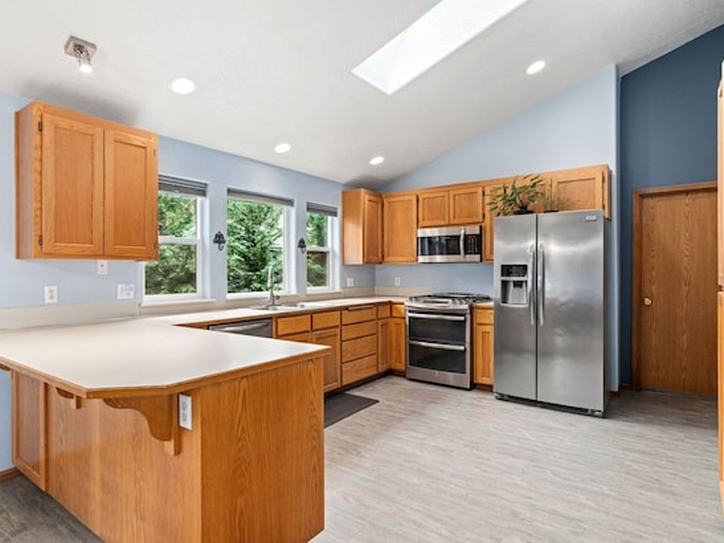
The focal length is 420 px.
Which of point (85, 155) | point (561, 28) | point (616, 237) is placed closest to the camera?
point (85, 155)

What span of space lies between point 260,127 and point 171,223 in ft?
3.74

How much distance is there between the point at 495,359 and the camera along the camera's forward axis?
4162mm

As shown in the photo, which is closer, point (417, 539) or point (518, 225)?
point (417, 539)

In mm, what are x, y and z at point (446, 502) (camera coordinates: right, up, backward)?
(461, -1259, -2315)

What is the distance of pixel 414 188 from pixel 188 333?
3793 mm

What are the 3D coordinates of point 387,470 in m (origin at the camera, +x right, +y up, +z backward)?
(0.16, -1.25, -2.67)

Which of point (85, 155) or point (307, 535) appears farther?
point (85, 155)

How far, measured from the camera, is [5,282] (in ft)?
8.44

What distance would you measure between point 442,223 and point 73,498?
163 inches

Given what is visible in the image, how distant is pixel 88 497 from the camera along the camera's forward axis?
1985mm

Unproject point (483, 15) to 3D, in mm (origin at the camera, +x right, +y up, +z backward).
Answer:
(950, 2001, -3317)

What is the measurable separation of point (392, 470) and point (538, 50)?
3616 mm

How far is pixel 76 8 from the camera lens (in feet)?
7.11

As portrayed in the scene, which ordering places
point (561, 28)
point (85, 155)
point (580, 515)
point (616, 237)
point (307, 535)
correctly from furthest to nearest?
point (616, 237) > point (561, 28) > point (85, 155) > point (580, 515) > point (307, 535)

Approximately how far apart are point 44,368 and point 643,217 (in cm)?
522

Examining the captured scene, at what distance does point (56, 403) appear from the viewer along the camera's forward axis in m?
2.21

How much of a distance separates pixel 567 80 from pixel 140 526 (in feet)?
16.4

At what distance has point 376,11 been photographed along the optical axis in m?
2.72

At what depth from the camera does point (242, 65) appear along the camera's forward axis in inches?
115

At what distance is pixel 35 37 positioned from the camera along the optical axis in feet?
7.43

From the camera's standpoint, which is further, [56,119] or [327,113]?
[327,113]

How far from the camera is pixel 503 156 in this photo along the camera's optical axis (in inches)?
194
